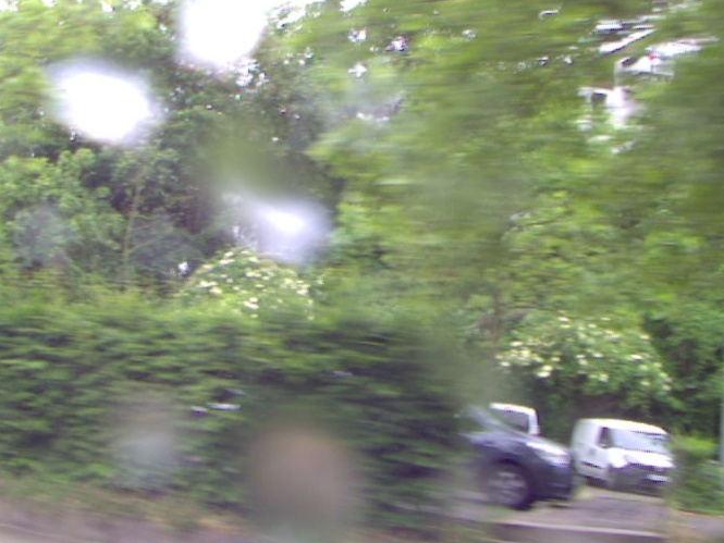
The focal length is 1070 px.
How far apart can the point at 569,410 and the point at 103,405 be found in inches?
908

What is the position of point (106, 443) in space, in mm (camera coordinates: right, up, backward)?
(-2680, -1705, -10930)

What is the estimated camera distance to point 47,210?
3117 cm

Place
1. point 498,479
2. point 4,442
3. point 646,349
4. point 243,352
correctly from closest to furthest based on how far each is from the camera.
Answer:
1. point 243,352
2. point 4,442
3. point 498,479
4. point 646,349

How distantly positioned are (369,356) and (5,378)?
4143 millimetres

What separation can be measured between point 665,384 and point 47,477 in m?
23.9

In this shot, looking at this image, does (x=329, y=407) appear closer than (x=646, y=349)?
Yes

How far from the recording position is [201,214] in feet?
126

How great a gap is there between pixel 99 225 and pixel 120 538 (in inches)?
874

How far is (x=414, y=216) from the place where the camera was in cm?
961

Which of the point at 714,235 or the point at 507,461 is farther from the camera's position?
the point at 507,461

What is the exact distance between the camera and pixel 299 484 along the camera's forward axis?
10.3m

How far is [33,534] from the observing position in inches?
411

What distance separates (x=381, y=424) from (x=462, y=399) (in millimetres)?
756

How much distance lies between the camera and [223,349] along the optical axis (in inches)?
413

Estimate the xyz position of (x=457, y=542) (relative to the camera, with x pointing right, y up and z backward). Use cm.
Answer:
(87, -239, -986)

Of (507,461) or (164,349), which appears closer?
(164,349)

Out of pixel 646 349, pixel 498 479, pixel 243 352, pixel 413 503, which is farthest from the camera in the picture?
pixel 646 349

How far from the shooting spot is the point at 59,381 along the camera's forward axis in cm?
1103

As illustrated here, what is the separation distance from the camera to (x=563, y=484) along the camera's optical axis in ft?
49.1

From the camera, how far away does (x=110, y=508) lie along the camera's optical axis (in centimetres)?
1025

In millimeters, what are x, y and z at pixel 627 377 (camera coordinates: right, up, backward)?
(7230, -2904, -31196)

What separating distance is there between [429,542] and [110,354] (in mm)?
3828
